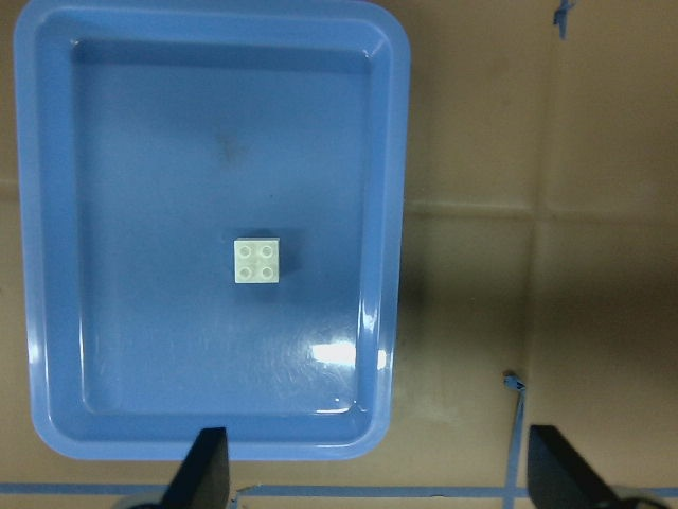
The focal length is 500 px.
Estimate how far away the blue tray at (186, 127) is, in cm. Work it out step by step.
Physical span: about 24.9 cm
Opposite edges: (23, 229), (400, 229)
Span in the image = 400 - 23 = 377 px
Depth = focal length * physical span / span in the image = 500 * 24.9 / 377 = 33.0 cm
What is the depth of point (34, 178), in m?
0.323
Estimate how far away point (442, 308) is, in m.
0.379
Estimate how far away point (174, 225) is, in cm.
36.4
